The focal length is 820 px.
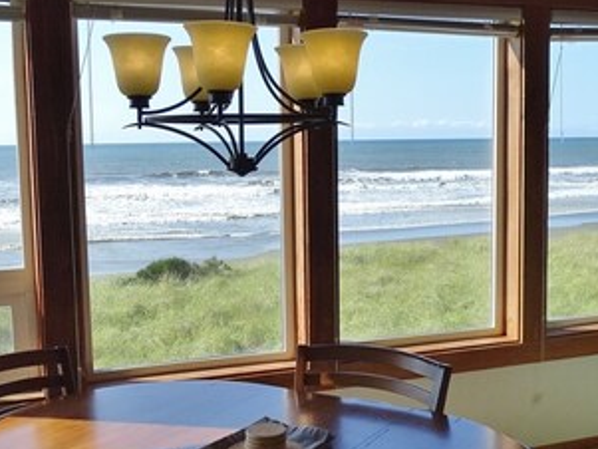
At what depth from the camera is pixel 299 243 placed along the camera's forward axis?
11.3 feet

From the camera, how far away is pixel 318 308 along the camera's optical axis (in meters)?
3.41

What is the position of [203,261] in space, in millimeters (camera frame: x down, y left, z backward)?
(153, 393, -3414)

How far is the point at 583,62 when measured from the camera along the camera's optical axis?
3.85 metres

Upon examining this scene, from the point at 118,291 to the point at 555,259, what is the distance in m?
2.08

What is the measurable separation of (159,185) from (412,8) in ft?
4.20

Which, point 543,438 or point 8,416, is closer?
point 8,416

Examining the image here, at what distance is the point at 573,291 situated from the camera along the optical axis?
4.03m

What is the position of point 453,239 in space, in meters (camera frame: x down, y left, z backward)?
(0.07, -0.73, -3.85)

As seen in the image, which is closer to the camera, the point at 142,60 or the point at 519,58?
the point at 142,60

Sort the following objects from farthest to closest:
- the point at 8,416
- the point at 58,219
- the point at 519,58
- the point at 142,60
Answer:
1. the point at 519,58
2. the point at 58,219
3. the point at 8,416
4. the point at 142,60

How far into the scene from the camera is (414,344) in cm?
363

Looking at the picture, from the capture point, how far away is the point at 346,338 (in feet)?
11.6

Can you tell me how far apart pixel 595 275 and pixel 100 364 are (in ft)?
8.06

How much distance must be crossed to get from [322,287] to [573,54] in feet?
5.37

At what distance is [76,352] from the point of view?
311 cm

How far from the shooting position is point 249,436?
6.21 feet

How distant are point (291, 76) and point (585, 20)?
224 cm

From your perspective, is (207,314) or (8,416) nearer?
(8,416)

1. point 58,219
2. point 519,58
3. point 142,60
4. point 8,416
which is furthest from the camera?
point 519,58

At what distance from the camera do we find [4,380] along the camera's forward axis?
3.09m

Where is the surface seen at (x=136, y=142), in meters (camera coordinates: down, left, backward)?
(-0.32, 0.64, -3.26)

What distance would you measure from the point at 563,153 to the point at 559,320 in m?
0.81
